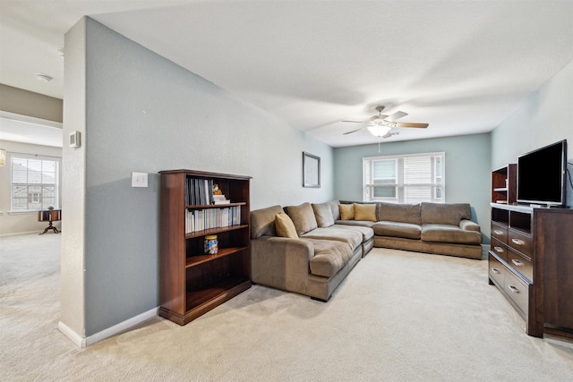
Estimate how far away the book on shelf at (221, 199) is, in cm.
264.2
